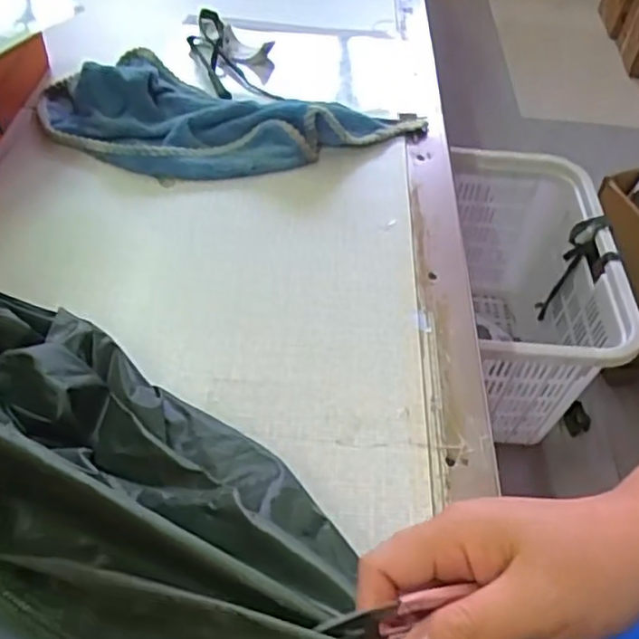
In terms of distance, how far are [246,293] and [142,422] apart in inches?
6.65

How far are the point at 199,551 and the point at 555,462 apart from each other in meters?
1.43

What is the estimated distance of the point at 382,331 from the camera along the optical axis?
1.828 feet

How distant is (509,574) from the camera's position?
0.24 m

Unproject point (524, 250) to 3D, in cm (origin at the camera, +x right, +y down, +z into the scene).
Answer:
(55.4, -18.7, 178.1)

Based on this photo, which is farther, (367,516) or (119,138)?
(119,138)

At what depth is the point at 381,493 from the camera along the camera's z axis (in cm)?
45.7

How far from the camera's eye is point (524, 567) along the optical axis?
24.0cm

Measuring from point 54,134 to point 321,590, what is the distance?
555mm

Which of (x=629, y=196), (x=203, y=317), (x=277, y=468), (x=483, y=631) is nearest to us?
(x=483, y=631)

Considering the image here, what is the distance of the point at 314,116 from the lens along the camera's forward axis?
672mm

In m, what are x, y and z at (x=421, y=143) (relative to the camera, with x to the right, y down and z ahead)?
(0.114, -0.198, 0.742)

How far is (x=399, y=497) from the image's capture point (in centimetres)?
45.6

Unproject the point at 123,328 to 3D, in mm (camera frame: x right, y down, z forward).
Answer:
(-161, 7, 543)

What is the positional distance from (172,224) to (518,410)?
101.1 centimetres

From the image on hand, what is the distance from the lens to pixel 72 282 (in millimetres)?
575

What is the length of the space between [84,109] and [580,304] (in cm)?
121.2

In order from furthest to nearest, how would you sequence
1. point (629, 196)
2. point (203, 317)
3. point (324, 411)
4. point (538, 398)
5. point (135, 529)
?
point (629, 196), point (538, 398), point (203, 317), point (324, 411), point (135, 529)

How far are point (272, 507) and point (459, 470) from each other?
0.15 metres

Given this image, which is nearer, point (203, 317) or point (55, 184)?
point (203, 317)

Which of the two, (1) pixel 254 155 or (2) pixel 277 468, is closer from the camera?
(2) pixel 277 468

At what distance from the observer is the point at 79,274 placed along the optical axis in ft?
1.90

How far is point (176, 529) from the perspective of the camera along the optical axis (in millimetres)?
317
